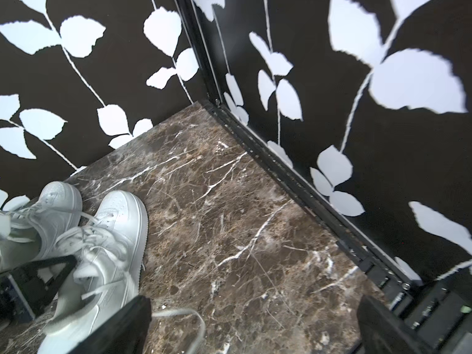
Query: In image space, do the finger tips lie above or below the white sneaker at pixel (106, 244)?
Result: below
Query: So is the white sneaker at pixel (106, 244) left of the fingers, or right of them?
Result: left
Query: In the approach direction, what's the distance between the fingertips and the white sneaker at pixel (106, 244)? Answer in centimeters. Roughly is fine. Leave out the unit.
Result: 22
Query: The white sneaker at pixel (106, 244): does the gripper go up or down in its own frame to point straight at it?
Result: down
